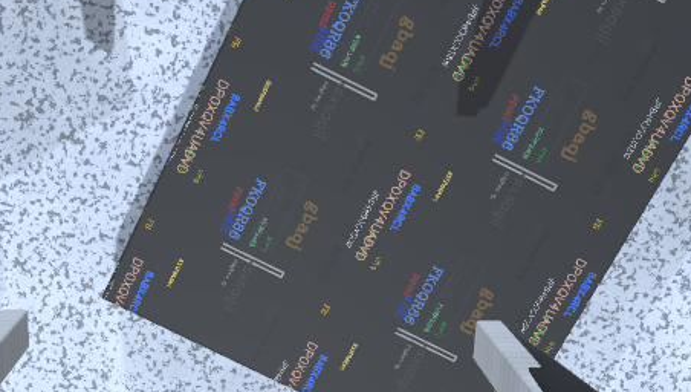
distance from camera to the box near column 460, row 101: 21.5 cm
real distance the box near column 460, row 101 to the spot at column 60, row 100: 12.2 cm
distance from the spot at column 182, row 0 to the spot at column 598, row 153: 13.0 cm
measured depth of the spot at column 60, row 100: 22.2 cm
depth to the spot at column 488, row 284: 22.5 cm
